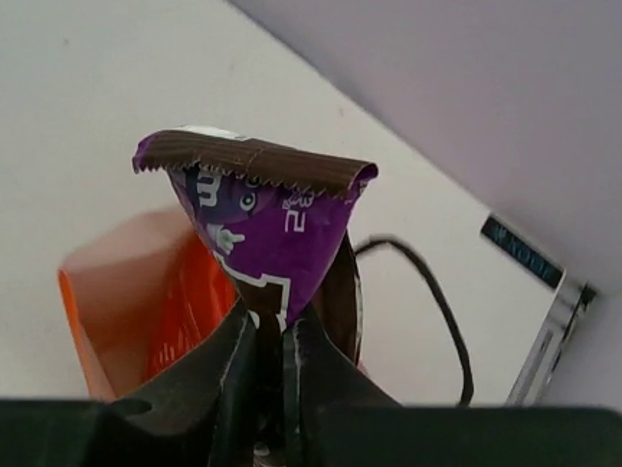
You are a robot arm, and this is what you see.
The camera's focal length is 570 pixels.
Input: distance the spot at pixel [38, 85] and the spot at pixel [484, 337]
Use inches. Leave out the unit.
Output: 20.9
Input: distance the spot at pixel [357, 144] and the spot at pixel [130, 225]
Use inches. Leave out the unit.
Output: 16.1
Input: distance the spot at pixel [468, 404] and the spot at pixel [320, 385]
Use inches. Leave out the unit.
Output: 20.8
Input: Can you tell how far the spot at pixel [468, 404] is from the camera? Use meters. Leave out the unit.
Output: 0.567
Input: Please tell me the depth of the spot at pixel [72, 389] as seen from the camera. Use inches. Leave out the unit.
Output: 18.5
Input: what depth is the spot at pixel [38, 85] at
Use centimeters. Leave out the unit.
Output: 56.2
